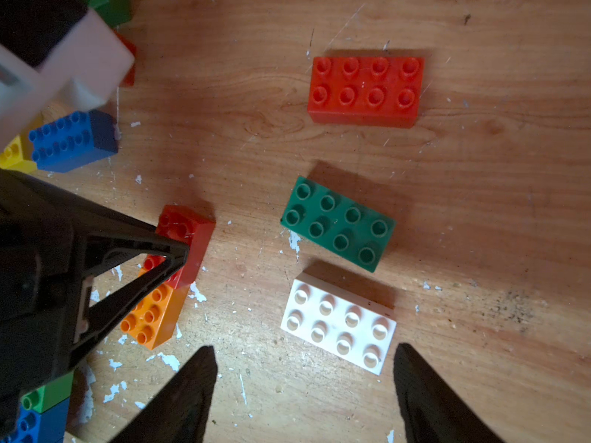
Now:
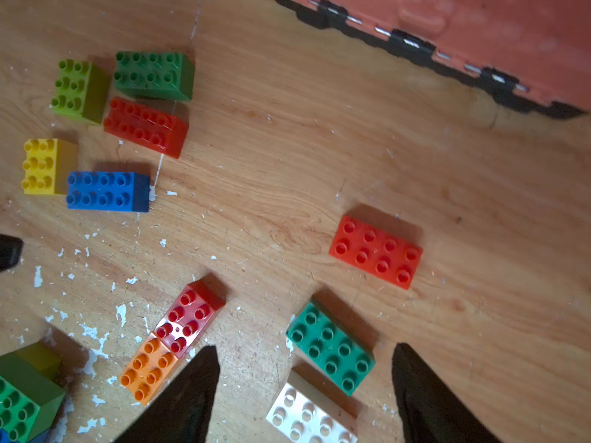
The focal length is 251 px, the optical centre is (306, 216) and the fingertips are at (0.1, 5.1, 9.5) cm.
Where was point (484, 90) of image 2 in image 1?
out of view
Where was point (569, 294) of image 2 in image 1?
out of view
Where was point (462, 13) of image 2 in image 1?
out of view
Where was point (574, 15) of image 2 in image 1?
out of view
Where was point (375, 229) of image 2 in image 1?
[357, 56]
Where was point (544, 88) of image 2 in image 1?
out of view
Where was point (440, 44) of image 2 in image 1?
out of view
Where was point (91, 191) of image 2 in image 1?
[53, 142]
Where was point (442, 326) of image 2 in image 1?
[477, 161]
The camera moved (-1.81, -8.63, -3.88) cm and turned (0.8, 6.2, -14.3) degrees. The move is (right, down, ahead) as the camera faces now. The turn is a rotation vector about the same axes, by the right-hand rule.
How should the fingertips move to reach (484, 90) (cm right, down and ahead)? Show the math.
In image 1: out of view, so can't triangulate
Depth ≈ 19.8 cm
Right of the camera ≈ 14.1 cm
Down from the camera ≈ -9.3 cm
Offset = (right, down, depth) − fingertips = (14.1, -9.3, 19.8) − (0.1, 5.1, 9.5) = (14.0, -14.4, 10.3) cm
Is that point where the fingertips would close? no
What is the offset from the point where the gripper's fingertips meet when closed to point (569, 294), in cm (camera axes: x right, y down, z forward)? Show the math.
In image 1: out of view, so can't triangulate
Depth ≈ 18.9 cm
Right of the camera ≈ 19.9 cm
Down from the camera ≈ 5.5 cm
Offset = (right, down, depth) − fingertips = (19.9, 5.5, 18.9) − (0.1, 5.1, 9.5) = (19.8, 0.4, 9.4) cm
Is that point where the fingertips would close? no
